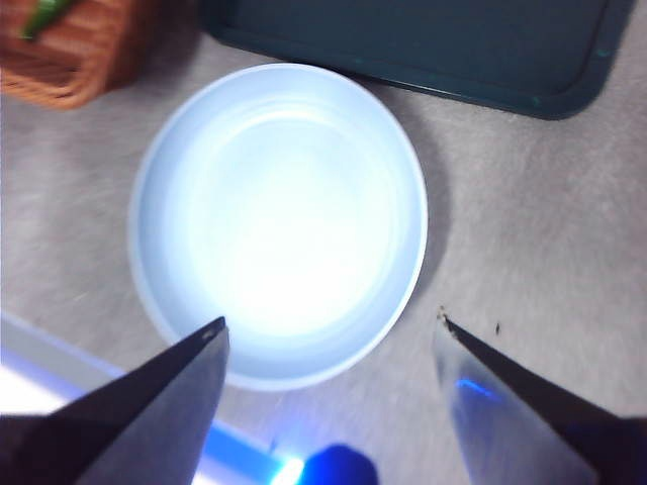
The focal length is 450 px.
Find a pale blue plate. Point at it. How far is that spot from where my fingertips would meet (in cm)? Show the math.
Where the fingertips would meet: at (331, 328), depth ≈ 13.4 cm
Pale blue plate: at (163, 293), depth ≈ 32.5 cm
Forward = object depth - fingertip depth = 32.5 - 13.4 = 19.1 cm
Right of the fingertips ≈ -12.0 cm
Down from the fingertips ≈ 1.2 cm
Total distance = √(forward² + right² + down²) = √(19.1² + (-12.0)² + 1.2²) = 22.6 cm
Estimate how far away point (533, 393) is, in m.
0.088
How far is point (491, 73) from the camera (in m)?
0.268
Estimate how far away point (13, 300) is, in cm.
37.4
